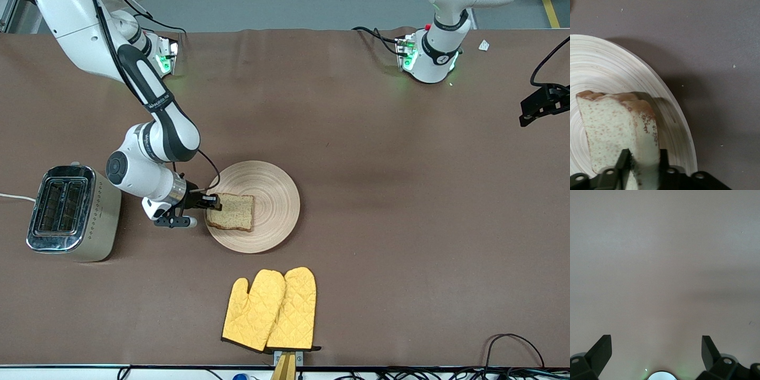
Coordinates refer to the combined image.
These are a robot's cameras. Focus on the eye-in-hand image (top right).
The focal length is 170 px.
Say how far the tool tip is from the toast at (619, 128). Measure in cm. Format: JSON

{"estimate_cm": 3.9}

